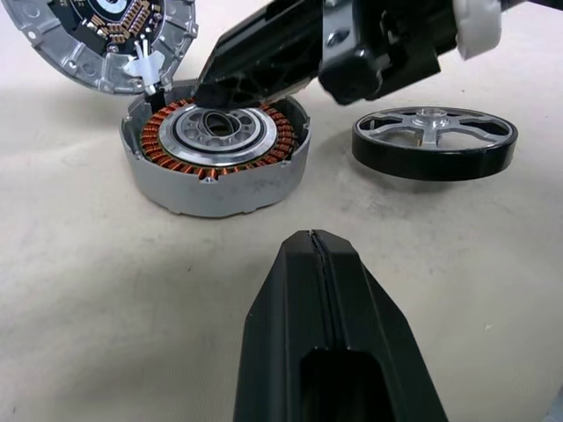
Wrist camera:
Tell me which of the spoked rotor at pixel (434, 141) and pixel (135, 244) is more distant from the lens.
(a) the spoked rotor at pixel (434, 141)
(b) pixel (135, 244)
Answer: a
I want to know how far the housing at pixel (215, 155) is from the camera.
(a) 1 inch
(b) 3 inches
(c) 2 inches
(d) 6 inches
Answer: d
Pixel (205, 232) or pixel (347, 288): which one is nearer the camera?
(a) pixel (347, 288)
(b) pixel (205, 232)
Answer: a
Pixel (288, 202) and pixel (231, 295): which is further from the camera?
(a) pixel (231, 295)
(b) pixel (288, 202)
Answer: b
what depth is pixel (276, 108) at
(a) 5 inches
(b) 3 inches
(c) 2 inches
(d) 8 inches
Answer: d
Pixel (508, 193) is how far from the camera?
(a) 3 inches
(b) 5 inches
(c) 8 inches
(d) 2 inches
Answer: c
